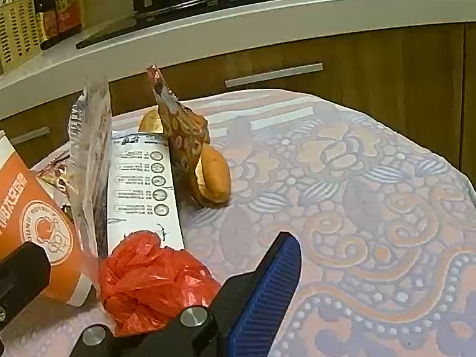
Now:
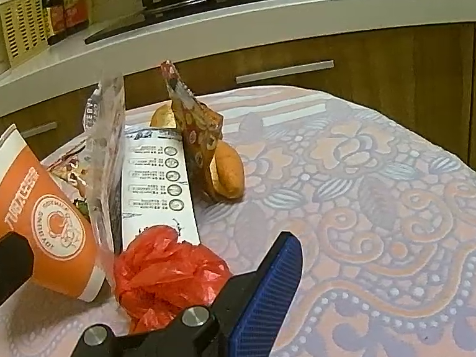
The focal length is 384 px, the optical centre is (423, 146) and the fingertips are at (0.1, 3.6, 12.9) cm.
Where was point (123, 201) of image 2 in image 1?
[109, 206]
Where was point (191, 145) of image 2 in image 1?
[177, 150]
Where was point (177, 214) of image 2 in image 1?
[162, 219]
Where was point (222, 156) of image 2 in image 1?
[209, 160]
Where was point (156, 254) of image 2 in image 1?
[138, 260]
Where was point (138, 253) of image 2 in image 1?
[121, 258]
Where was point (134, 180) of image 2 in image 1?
[121, 185]
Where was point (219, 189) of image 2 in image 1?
[205, 193]
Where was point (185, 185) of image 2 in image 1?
[170, 190]
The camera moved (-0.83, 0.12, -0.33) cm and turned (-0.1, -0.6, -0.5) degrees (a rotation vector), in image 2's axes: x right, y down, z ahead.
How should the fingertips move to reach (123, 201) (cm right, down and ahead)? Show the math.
Match in image 1: (109, 206)
Lens distortion: too large to triangulate
Depth ≈ 19.2 cm
Right of the camera ≈ -19.6 cm
Down from the camera ≈ 3.6 cm
Offset = (right, down, depth) − fingertips = (-19.6, 3.6, 19.2) − (0.1, 3.6, 12.9) = (-19.7, 0.0, 6.3) cm
Between the fingers? no
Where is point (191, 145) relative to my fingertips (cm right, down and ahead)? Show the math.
Match in image 1: (177, 150)
Lens distortion: too large to triangulate
Depth ≈ 27.0 cm
Right of the camera ≈ -18.8 cm
Down from the camera ≈ 0.0 cm
Offset = (right, down, depth) − fingertips = (-18.8, 0.0, 27.0) − (0.1, 3.6, 12.9) = (-18.9, -3.6, 14.1) cm
Between the fingers? no
